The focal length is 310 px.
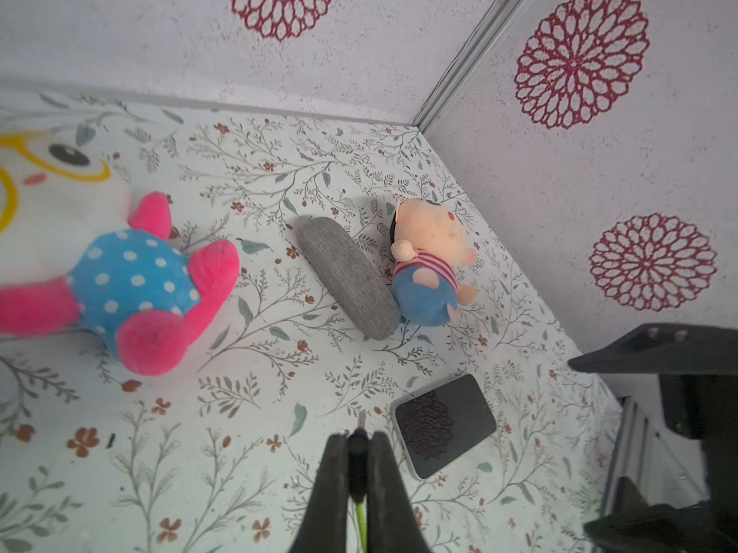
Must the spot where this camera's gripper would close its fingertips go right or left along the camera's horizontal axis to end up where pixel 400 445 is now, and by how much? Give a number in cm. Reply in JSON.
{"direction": "right", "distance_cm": 3.2}

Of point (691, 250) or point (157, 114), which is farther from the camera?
point (691, 250)

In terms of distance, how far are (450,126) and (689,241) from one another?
0.518m

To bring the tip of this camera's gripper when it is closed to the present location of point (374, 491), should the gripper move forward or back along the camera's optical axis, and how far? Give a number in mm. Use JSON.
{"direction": "back", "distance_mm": 25}

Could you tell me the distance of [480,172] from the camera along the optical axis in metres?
0.758

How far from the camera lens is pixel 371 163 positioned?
20.81 inches

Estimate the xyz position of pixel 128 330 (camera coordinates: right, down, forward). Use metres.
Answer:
(-0.142, 0.030, 0.182)

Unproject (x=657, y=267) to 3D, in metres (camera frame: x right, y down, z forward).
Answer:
(0.533, -0.017, 0.580)

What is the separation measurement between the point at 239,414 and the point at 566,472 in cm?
42.1

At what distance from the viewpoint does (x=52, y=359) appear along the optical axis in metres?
0.207

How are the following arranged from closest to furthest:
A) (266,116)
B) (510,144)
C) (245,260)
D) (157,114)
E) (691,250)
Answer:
(245,260) → (157,114) → (266,116) → (691,250) → (510,144)

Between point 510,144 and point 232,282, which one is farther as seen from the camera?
point 510,144

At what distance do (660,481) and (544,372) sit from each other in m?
0.260

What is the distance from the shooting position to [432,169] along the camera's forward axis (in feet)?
2.096

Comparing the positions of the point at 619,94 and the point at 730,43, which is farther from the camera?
the point at 619,94

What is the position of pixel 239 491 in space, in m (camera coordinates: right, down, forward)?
(-0.095, 0.147, 0.227)

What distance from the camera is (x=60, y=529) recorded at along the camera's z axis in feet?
0.577

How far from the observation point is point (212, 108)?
1.300ft

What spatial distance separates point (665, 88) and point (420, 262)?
528 mm

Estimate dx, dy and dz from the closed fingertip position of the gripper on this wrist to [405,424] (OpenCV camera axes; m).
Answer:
(0.038, 0.091, 0.220)

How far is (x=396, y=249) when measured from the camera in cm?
39.2

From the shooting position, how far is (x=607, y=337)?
0.658m

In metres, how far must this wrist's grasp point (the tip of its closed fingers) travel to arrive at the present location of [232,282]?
0.191

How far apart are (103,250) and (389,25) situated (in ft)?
1.782

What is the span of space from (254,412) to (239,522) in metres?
0.069

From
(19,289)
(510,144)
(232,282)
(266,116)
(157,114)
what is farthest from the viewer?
(510,144)

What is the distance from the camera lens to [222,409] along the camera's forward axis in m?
0.246
